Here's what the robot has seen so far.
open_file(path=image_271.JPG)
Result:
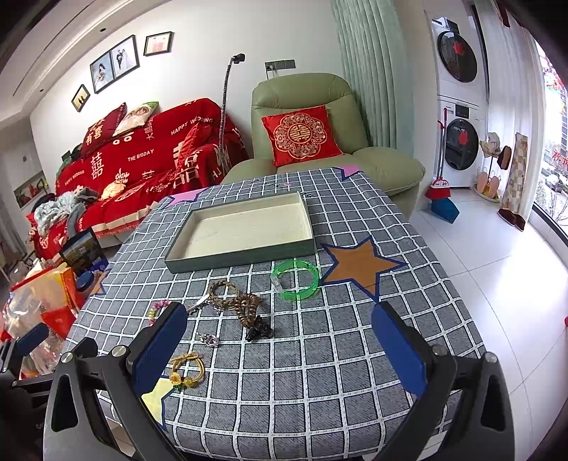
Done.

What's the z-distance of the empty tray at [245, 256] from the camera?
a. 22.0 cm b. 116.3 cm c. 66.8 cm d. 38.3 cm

d.

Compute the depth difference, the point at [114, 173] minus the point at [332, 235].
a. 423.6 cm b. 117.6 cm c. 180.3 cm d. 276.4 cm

b.

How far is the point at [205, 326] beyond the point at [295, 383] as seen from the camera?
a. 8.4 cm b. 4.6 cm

a.

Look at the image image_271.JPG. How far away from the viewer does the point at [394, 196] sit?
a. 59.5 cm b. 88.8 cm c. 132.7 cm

b.

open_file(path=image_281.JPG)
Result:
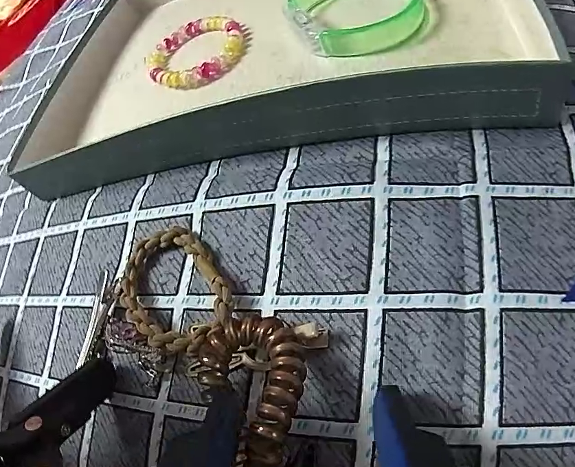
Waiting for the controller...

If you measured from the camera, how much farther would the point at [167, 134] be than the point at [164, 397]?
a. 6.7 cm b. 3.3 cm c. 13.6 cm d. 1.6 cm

b.

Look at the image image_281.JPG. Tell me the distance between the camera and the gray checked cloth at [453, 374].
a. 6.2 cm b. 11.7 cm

b.

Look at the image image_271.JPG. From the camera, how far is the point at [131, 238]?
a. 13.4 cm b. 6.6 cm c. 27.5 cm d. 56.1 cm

d.

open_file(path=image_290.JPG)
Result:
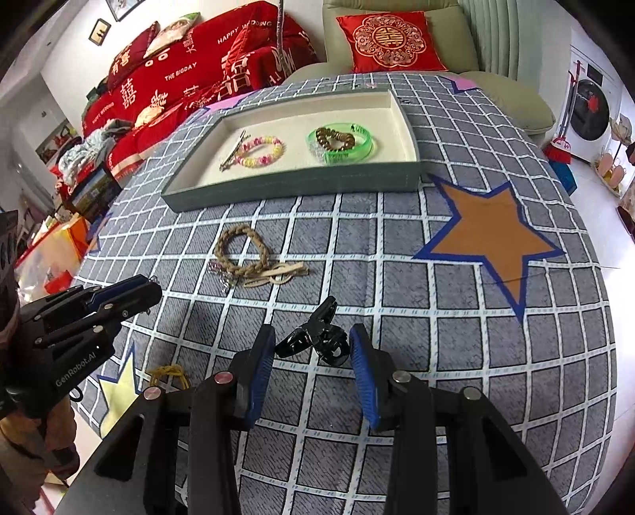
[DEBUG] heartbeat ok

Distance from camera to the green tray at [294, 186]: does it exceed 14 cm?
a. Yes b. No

a.

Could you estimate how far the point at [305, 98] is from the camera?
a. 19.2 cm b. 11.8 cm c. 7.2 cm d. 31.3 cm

d.

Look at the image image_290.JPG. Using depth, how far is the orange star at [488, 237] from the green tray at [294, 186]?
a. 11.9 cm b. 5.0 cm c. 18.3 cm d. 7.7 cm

c.

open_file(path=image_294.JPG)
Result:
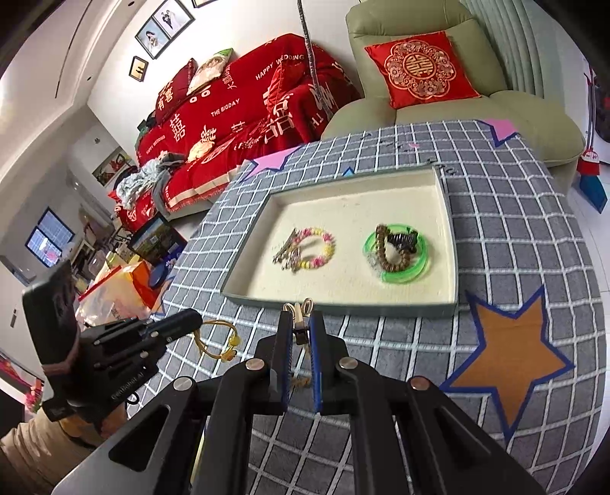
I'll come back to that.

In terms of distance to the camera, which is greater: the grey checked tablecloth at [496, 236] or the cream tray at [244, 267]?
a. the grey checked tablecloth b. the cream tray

b.

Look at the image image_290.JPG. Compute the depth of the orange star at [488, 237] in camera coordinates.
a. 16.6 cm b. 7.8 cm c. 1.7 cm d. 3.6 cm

a.

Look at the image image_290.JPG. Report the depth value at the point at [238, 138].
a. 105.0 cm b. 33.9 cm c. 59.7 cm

b.

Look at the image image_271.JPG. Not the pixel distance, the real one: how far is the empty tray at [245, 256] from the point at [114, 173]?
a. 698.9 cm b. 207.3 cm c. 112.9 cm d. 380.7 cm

b.

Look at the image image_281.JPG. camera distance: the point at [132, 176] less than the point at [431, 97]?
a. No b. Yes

a.

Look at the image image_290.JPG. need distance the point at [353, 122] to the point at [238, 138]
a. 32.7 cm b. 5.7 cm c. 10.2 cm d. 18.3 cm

d.

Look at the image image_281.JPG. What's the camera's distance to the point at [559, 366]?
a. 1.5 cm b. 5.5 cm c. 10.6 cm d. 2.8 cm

c.

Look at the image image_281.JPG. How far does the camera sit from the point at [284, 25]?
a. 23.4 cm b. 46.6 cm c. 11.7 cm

a.

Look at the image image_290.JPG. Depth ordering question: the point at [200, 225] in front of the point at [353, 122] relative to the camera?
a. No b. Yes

b.

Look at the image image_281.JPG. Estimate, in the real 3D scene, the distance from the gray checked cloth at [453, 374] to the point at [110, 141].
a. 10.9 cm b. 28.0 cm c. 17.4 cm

c.

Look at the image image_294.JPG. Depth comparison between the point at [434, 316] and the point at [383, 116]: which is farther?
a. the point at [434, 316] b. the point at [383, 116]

b.

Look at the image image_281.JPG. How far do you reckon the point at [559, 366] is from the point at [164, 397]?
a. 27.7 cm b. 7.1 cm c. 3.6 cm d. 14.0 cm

d.

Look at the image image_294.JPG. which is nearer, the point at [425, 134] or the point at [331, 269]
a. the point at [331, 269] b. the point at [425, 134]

a.

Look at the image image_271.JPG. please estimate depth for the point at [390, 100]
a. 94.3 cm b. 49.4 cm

a.

